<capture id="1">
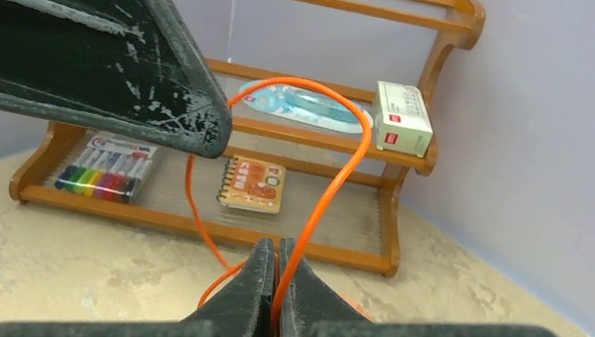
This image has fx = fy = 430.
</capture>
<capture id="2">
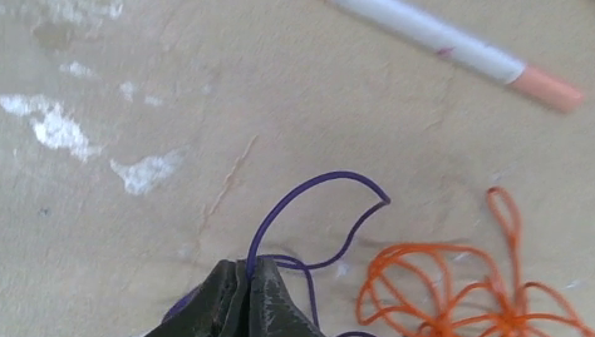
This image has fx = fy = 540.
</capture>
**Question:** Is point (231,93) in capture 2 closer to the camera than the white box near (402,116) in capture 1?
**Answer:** yes

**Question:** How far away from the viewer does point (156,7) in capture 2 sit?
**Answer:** 20.8 centimeters

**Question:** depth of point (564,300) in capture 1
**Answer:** 55.4 centimeters

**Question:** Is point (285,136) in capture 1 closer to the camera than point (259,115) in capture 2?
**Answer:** no

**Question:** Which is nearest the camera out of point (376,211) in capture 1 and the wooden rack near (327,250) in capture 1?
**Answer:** the wooden rack near (327,250) in capture 1

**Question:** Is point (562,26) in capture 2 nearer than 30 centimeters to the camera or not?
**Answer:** yes

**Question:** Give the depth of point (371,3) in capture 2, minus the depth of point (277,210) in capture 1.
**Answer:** -35.5 centimeters

